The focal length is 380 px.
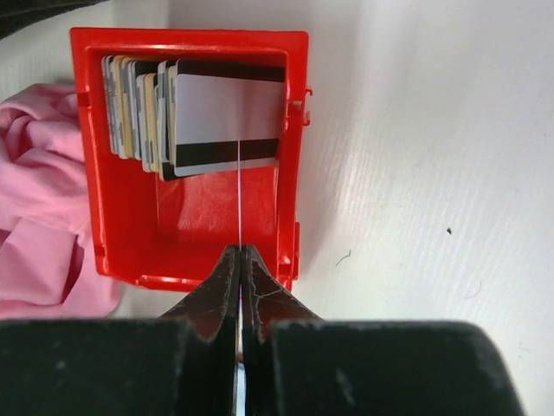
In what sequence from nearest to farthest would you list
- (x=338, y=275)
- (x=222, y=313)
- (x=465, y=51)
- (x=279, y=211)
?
(x=222, y=313) → (x=279, y=211) → (x=465, y=51) → (x=338, y=275)

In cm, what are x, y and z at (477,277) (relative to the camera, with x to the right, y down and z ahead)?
(14.9, 5.2, 29.3)

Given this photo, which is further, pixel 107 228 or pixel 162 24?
pixel 162 24

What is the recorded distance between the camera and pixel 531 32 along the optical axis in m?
0.238

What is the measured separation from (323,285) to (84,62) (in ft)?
0.747

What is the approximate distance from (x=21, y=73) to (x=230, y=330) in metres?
0.294

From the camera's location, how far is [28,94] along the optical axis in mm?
235

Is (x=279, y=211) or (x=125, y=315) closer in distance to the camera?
(x=279, y=211)

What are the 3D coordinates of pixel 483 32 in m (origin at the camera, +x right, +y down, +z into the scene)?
(0.125, -0.107, 0.239)

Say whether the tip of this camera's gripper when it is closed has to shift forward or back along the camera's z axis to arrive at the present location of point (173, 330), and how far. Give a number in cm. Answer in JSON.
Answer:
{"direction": "back", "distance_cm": 11.5}

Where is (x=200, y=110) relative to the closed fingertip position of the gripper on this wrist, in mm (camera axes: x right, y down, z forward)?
(-28, -71, 56)

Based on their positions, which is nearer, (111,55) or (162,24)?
(111,55)

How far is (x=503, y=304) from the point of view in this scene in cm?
29.9

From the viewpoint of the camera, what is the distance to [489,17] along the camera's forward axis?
0.237 metres

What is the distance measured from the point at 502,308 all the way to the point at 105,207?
0.297 meters

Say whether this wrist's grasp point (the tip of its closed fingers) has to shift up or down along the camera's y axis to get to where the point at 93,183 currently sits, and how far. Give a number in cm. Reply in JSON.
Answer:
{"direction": "up", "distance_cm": 3.2}

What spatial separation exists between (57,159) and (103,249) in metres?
0.064

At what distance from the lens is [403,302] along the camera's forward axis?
0.305 m

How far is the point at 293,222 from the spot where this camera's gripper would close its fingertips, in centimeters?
6.3

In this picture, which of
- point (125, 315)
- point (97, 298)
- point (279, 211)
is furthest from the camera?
point (125, 315)

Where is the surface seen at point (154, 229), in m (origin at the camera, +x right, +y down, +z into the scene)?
(-0.096, 0.017, 0.284)

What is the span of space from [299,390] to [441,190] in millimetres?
269

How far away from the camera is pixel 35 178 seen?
21.5 cm

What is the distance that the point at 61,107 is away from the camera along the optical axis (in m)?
0.243

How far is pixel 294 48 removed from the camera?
0.578ft

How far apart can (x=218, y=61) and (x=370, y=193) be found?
142mm

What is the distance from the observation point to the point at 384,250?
0.291m
